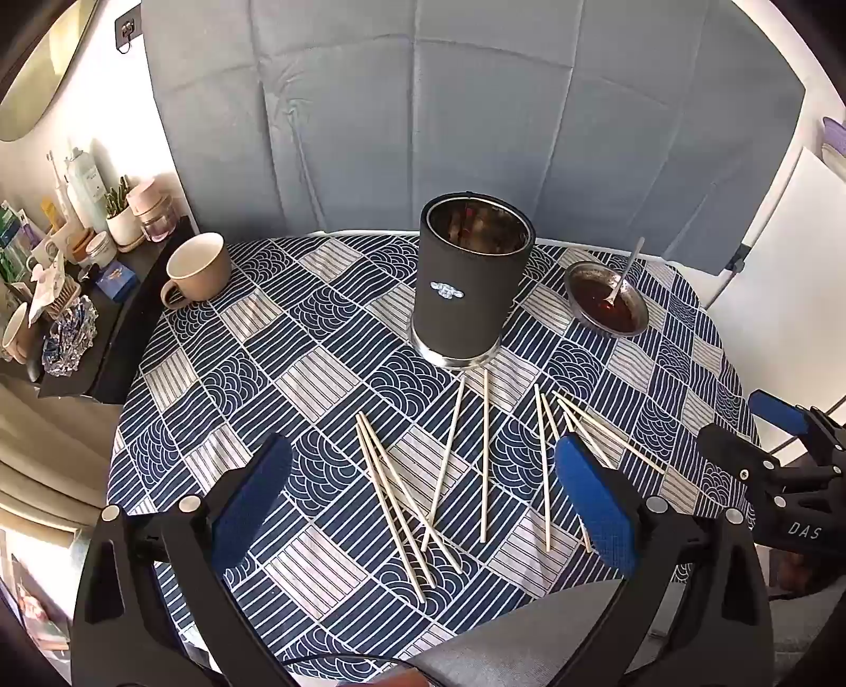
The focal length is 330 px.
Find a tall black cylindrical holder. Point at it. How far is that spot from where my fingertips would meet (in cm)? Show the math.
Where the fingertips would meet: at (420, 428), depth ≈ 13.1 cm
Tall black cylindrical holder: at (471, 296), depth ≈ 28.5 cm
Ahead = object depth − fingertip depth = 28.5 − 13.1 = 15.4 cm
Right of the fingertips ≈ 4.5 cm
Down from the fingertips ≈ -7.7 cm
Straight-line distance = √(ahead² + right² + down²) = √(15.4² + 4.5² + (-7.7)²) = 17.8 cm
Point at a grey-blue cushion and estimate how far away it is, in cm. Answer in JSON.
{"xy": [450, 106], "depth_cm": 33.2}
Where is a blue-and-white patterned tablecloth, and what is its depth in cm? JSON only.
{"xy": [318, 339], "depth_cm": 38.4}
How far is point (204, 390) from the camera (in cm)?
32.7
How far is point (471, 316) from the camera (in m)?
0.307
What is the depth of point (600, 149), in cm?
36.7
